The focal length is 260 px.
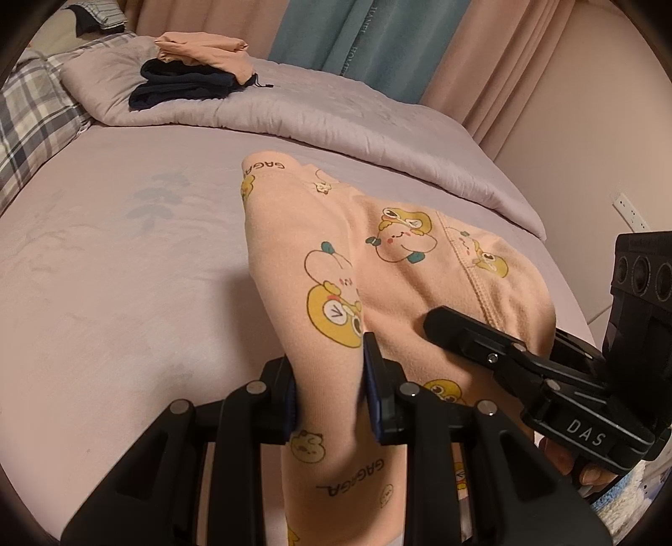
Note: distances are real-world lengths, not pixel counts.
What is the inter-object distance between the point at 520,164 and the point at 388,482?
1.573 m

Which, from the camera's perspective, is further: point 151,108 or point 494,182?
point 494,182

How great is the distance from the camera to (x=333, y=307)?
0.095 meters

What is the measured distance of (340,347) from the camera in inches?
3.46

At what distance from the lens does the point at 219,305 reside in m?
0.234

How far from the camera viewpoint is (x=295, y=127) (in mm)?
486

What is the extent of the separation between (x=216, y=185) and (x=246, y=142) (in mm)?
175

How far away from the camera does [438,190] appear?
61.7 cm

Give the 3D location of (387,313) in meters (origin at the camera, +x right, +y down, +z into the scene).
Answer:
(0.025, 0.018, 0.124)

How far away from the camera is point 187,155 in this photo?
14.74 inches

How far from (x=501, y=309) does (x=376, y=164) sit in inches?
21.01

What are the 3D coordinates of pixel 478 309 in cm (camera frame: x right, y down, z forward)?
(7.5, 1.8, 12.0)

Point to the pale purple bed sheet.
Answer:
(105, 273)

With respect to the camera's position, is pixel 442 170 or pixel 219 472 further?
pixel 442 170

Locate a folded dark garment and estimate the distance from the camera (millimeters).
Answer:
(181, 86), 368 millimeters

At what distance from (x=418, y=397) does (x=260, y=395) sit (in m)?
0.049

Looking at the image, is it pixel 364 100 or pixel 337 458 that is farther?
pixel 364 100

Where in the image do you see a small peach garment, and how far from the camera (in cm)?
(403, 269), 13.4 cm

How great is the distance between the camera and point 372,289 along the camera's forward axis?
0.421 ft

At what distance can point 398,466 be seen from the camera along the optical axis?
0.083 meters

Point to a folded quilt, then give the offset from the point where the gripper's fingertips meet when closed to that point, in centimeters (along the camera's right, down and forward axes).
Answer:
[336,114], offset (0.2, -42.7, 41.0)
